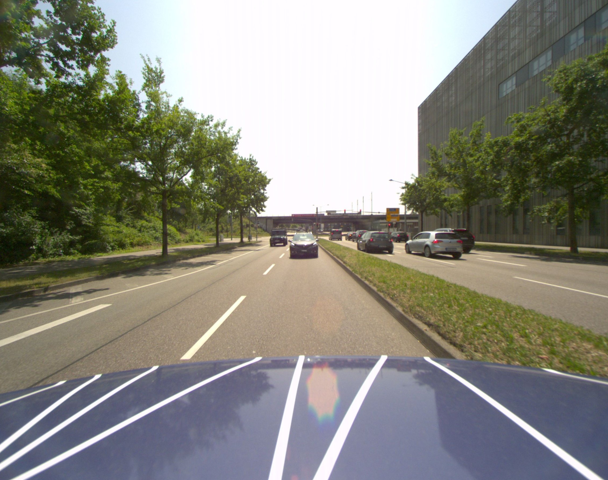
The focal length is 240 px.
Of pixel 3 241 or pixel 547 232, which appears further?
pixel 547 232

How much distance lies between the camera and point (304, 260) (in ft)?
46.7

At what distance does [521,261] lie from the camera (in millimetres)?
13593

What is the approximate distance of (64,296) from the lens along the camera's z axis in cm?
708

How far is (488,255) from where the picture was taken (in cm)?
1682

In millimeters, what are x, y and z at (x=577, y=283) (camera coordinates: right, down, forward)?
(8262, 1323, 7479)

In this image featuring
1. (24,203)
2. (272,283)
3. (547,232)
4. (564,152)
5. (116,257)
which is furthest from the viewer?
(547,232)

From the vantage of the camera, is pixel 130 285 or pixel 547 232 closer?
pixel 130 285

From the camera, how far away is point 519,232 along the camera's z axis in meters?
27.1

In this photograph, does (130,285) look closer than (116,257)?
Yes

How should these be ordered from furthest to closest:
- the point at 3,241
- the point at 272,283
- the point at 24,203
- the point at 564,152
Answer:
1. the point at 24,203
2. the point at 564,152
3. the point at 3,241
4. the point at 272,283

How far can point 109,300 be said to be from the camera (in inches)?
253

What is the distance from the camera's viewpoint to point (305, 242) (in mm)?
14890

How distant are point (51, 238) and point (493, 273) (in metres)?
23.0

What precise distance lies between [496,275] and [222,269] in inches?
426

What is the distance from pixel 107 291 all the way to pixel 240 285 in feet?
13.3

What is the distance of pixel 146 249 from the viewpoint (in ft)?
71.4

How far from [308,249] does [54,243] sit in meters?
15.4

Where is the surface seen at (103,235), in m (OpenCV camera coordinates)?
(-15.17, -0.33, 18.23)

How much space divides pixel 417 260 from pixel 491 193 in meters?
13.8

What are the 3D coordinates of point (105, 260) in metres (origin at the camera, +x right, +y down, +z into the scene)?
(-11.96, 1.25, 14.58)

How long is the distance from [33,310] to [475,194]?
1124 inches

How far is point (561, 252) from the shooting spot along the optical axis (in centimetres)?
1823
